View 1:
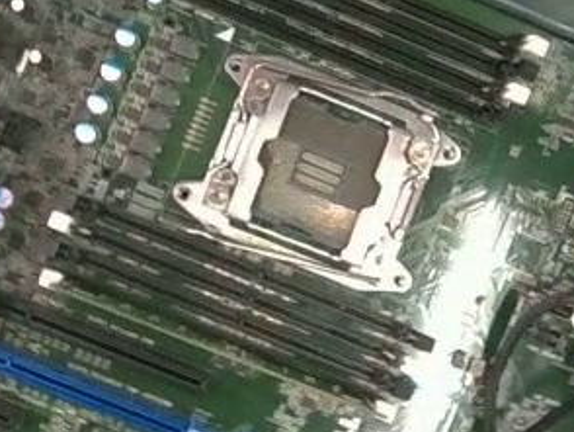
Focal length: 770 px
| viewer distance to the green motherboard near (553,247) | 32.5 cm. |
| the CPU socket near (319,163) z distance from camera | 31.5 cm. |
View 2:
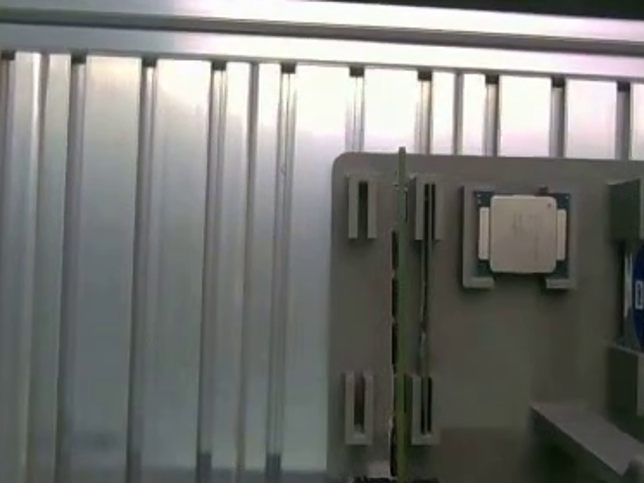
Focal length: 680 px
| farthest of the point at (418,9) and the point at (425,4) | The point at (425,4). |
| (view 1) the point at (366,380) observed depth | 31.6 cm. |
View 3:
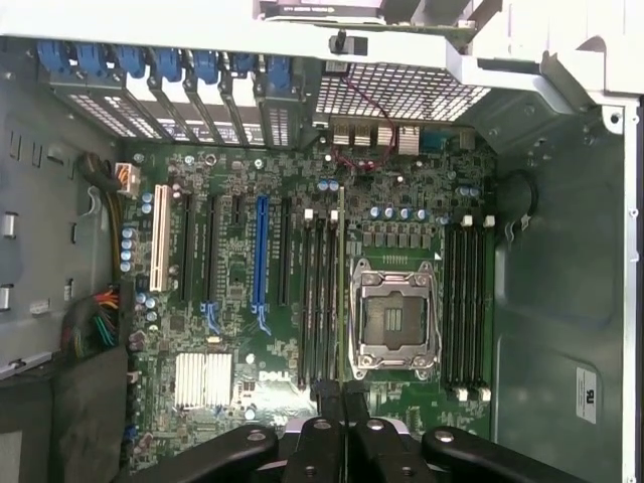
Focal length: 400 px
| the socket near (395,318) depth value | 34.2 cm. |
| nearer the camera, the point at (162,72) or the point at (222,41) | The point at (222,41). |
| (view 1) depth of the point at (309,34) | 31.4 cm. |
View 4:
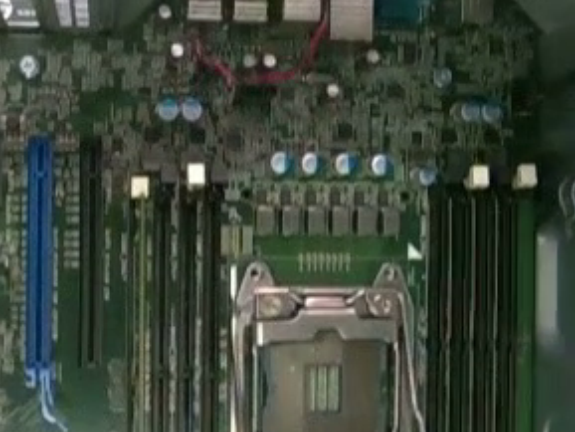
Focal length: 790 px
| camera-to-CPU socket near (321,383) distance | 32.9 cm. |
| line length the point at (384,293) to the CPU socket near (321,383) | 4.5 cm. |
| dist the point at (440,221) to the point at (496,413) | 8.4 cm. |
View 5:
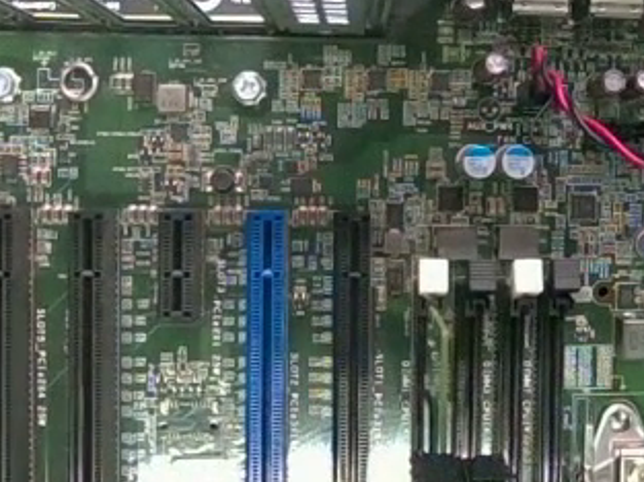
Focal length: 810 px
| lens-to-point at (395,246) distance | 20.2 cm. |
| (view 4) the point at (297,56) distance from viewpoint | 33.0 cm. |
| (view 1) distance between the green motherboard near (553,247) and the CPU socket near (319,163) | 10.4 cm. |
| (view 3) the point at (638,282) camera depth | 20.5 cm. |
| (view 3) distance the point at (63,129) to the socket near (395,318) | 28.1 cm. |
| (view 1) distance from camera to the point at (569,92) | 32.6 cm. |
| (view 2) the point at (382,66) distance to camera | 39.8 cm. |
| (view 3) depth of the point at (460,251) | 34.9 cm. |
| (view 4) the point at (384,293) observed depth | 33.4 cm. |
